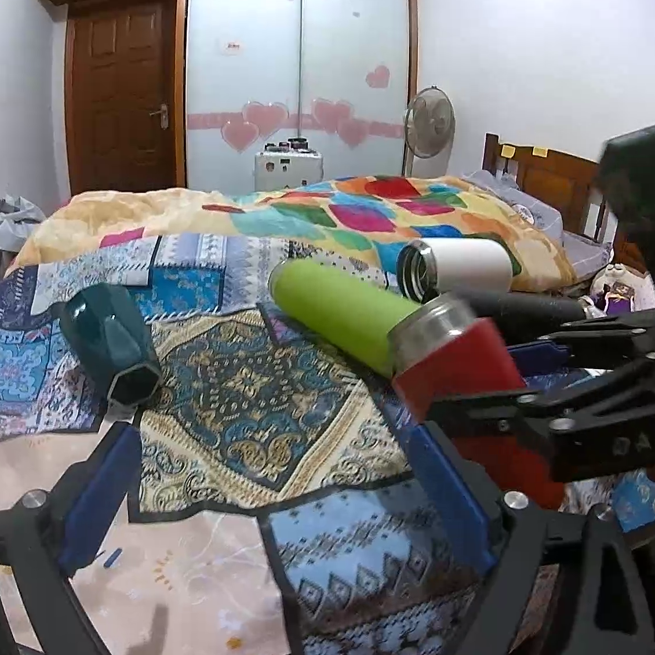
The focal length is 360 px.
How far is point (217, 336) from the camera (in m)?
0.34
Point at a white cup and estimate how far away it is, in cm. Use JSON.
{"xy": [455, 267], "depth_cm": 34.7}
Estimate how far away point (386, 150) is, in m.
2.12
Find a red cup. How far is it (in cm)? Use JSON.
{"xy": [455, 366], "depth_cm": 14.7}
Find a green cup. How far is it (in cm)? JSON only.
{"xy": [334, 313], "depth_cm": 29.8}
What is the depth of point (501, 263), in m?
0.36
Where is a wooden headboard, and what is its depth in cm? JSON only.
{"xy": [548, 180], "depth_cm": 111.7}
